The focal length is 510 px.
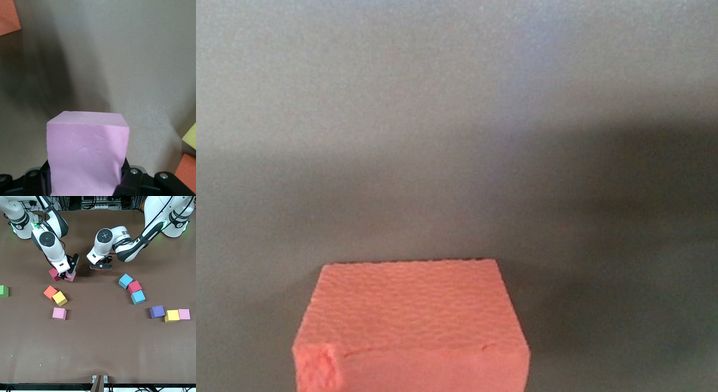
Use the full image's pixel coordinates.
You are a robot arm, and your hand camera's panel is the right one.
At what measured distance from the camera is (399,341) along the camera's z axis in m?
0.119

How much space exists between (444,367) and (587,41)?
4.26 inches

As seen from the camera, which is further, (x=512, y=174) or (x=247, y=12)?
(x=512, y=174)

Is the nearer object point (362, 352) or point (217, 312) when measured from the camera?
point (362, 352)

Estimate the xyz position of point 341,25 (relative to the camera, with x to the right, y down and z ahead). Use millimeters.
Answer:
(-34, -50, 152)

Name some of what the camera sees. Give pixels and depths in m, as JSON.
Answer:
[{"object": "orange block", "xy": [408, 348], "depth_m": 0.117}]

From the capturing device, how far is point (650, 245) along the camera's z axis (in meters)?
0.181

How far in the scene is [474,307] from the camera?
13.8 cm

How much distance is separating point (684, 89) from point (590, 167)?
0.128 feet

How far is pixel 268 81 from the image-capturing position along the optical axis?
0.505 ft

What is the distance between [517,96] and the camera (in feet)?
0.536

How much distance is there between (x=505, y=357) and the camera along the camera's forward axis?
119 millimetres

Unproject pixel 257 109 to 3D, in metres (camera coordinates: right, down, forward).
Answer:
(-0.061, -0.027, 0.156)

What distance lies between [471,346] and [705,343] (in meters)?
0.122

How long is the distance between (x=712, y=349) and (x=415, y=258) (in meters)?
0.122

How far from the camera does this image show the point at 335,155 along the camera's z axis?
16.2 centimetres

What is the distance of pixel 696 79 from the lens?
168 mm
